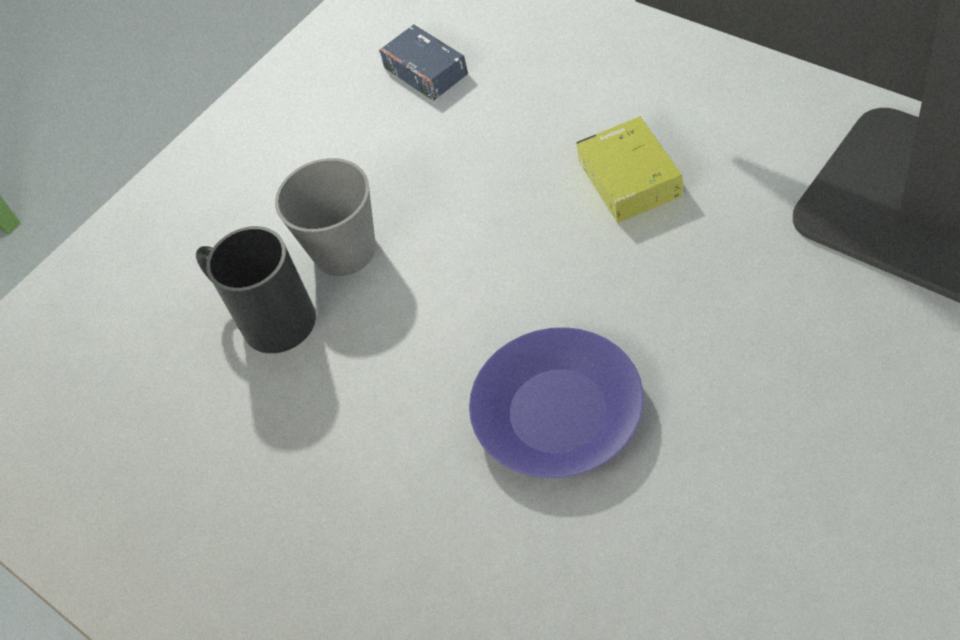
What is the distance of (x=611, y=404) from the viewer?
97.2 centimetres

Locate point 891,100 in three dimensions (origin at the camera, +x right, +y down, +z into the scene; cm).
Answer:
(38.7, -20.7, 112.0)

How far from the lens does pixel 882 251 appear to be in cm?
101.1

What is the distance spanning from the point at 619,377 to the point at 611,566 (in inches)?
6.31

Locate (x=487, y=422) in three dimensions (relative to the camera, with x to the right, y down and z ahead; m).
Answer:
(0.006, 0.084, 0.971)

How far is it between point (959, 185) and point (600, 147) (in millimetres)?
315

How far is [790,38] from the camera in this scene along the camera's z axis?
3.257ft

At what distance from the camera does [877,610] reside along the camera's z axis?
0.848 meters

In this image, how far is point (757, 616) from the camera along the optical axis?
33.82 inches

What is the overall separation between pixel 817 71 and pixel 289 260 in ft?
1.789

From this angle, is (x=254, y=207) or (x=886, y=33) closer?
(x=886, y=33)

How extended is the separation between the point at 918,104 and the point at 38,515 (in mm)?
871

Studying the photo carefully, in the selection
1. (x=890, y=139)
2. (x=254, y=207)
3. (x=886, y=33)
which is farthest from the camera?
(x=254, y=207)

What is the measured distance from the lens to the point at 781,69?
1.165m

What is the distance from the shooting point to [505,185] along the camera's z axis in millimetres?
1136

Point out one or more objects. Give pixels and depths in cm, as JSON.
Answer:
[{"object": "mug", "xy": [267, 303], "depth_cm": 100.8}, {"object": "box", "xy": [629, 169], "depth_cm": 108.3}]

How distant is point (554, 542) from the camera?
91.7cm
